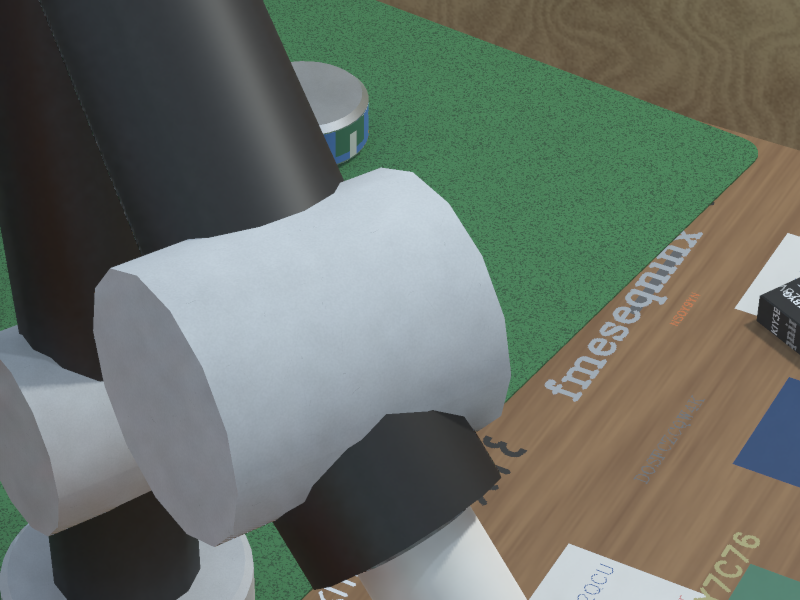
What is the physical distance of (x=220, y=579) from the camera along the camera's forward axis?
1.183 m

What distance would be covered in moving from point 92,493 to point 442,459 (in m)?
0.350

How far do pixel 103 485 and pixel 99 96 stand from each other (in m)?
0.308

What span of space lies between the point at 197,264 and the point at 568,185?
2.549 feet

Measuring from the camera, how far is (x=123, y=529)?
112.5cm

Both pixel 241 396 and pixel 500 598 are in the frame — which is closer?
pixel 241 396

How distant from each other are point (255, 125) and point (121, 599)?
1.391 feet

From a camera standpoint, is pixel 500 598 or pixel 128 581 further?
pixel 128 581

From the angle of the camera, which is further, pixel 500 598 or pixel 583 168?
pixel 583 168

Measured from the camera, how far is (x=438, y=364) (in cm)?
76.7

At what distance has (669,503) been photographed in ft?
4.204

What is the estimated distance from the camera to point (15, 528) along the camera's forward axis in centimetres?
126.1

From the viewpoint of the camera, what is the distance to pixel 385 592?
784 mm

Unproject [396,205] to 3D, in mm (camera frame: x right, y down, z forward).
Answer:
(-1, -31, 781)

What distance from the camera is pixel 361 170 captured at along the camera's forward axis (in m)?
1.522

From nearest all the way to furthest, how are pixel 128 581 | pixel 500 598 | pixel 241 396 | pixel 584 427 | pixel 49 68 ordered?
pixel 241 396, pixel 500 598, pixel 49 68, pixel 128 581, pixel 584 427

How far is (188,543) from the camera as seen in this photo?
1.161 m

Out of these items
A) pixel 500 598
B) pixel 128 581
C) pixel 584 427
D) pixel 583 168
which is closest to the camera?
pixel 500 598

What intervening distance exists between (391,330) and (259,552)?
510 millimetres

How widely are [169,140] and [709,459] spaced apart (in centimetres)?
59.1

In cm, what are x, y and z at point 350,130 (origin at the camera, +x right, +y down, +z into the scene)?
(-3.2, -10.8, 151.2)

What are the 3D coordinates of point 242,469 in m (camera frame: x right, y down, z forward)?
(-0.049, 0.053, 0.738)

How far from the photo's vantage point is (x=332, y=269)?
0.758 m
